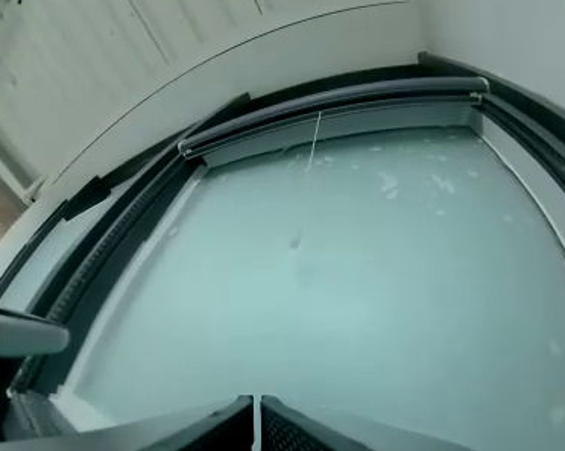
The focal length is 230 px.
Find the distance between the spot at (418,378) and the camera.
6.0 inches
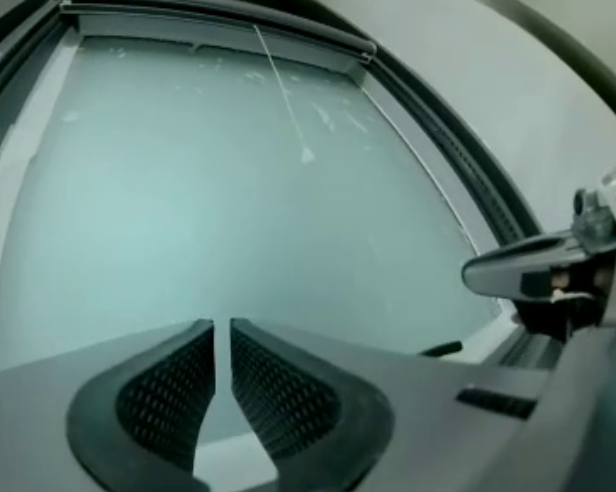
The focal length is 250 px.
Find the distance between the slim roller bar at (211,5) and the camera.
14.2 inches
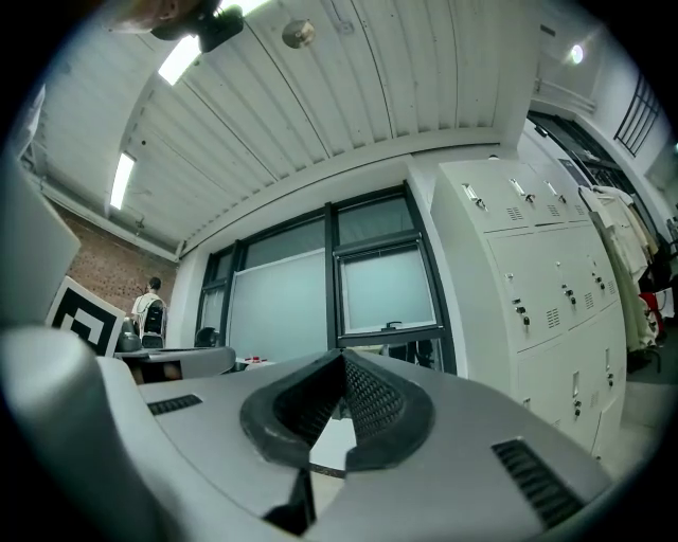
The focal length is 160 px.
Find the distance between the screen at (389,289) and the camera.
52.6 inches
